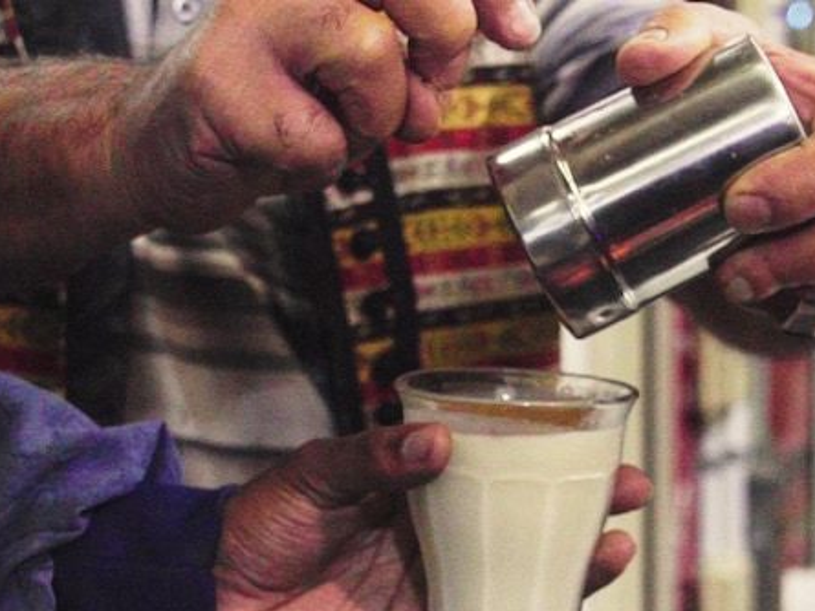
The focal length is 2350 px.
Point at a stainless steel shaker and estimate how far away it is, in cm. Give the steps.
Position in the image: (641, 187)
Opposite edges: (535, 267), (777, 77)
Span in the image = √((777 − 535)² + (267 − 77)²) = 308 px
Real span ≈ 10.0 cm
Depth = focal length × real span / span in the image = 2350 × 10.0 / 308 = 76.3 cm
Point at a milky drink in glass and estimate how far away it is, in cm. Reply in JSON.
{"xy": [513, 498], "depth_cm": 76.3}
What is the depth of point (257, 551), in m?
0.764
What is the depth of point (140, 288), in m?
0.919
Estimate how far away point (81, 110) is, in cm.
78.6
